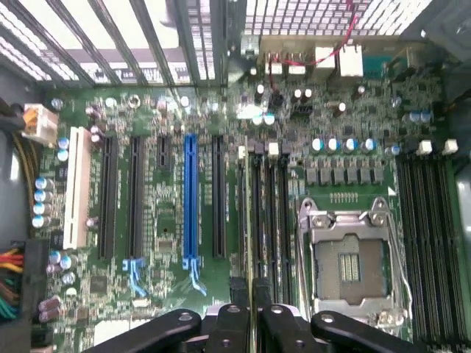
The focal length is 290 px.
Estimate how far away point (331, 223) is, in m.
0.215
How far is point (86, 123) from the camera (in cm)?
22.5
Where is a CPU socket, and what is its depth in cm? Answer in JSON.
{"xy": [348, 261], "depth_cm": 21.3}
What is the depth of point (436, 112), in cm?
23.5
